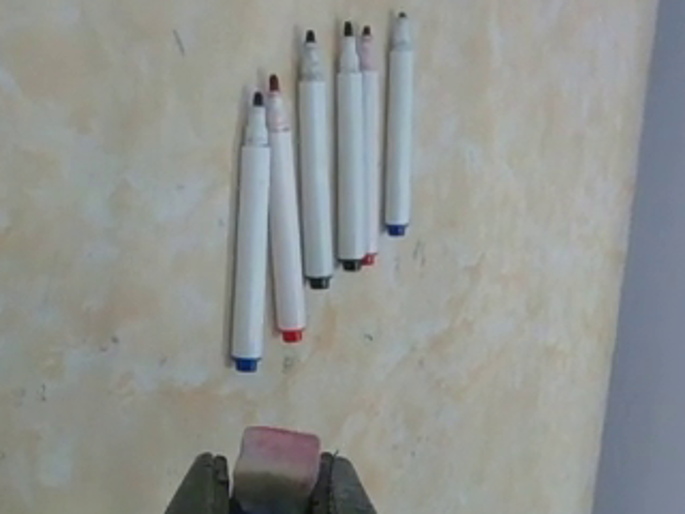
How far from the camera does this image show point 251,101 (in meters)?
0.29

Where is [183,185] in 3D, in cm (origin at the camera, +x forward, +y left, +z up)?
(27.1, 4.7, 2.1)

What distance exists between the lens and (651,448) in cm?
75.2

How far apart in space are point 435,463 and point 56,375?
0.26 m

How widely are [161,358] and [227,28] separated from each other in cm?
10.0

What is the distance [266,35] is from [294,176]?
0.05 metres

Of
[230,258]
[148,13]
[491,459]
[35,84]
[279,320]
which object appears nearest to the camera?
[35,84]

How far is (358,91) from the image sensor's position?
0.34 meters

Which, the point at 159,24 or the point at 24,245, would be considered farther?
the point at 159,24

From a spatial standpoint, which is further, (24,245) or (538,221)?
(538,221)

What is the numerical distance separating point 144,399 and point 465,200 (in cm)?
22.8

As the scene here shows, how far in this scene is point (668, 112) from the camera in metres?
0.77

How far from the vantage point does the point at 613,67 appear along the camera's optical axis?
633 millimetres

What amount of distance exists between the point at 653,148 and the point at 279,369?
0.54m

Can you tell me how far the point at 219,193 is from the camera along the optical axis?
28.5 centimetres

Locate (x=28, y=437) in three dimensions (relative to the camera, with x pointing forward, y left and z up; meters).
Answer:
(0.226, 0.080, -0.046)

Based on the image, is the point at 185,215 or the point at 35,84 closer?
the point at 35,84

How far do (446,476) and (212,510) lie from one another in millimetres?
363

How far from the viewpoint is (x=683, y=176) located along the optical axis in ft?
2.48

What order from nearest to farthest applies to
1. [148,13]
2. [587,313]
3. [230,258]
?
1. [148,13]
2. [230,258]
3. [587,313]

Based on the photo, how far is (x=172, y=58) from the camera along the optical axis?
10.34 inches

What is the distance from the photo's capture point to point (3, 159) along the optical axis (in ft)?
0.70

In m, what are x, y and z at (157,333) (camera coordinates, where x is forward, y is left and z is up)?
(0.265, 0.054, -0.022)
